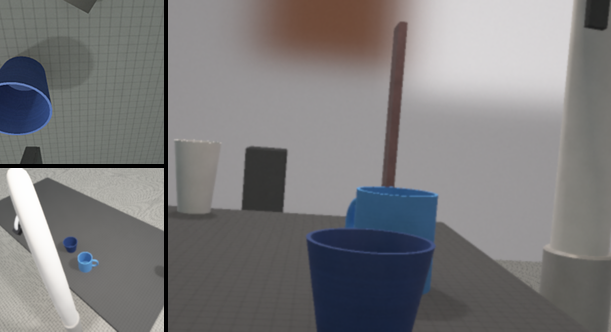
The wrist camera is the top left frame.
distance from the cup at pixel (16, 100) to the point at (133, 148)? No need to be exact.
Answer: approx. 26 cm
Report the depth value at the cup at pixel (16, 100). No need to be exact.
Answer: approx. 36 cm
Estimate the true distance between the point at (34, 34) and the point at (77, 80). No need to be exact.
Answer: approx. 10 cm
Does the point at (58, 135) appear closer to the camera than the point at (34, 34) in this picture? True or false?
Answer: false
